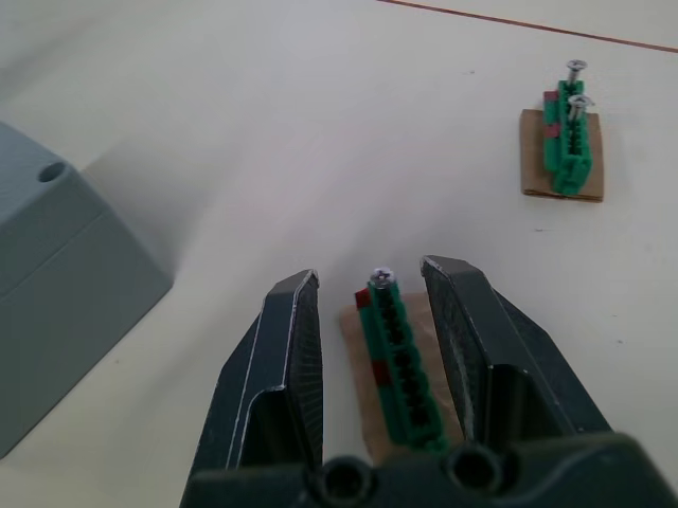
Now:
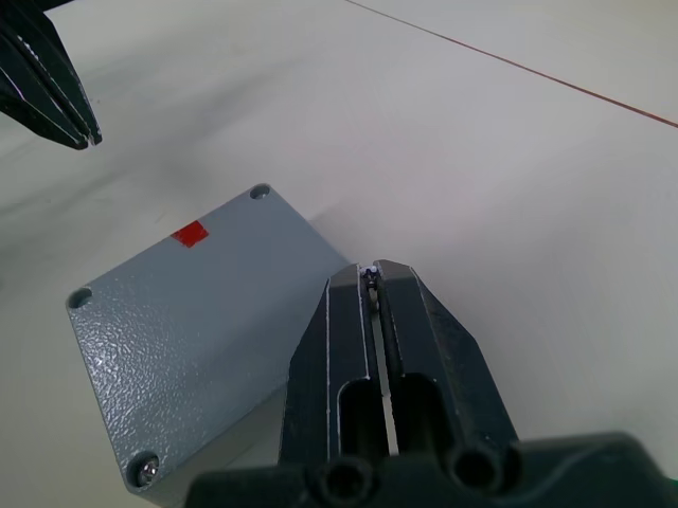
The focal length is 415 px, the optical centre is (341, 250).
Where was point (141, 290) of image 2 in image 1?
out of view
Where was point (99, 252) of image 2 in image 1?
out of view
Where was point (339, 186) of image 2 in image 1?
[123, 95]
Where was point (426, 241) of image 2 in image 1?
[210, 123]
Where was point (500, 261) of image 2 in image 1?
[282, 123]
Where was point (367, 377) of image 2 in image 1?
on the gripper
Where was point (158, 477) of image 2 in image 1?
out of view
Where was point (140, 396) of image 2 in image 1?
out of view
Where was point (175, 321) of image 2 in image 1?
out of view
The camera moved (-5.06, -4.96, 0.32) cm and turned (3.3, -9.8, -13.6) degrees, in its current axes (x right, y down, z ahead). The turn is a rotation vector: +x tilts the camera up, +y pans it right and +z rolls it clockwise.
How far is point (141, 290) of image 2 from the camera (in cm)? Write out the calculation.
In image 1: out of view, so can't triangulate
Depth ≈ 12.0 cm
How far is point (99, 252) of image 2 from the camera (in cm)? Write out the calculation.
In image 1: out of view, so can't triangulate
Depth ≈ 19.8 cm
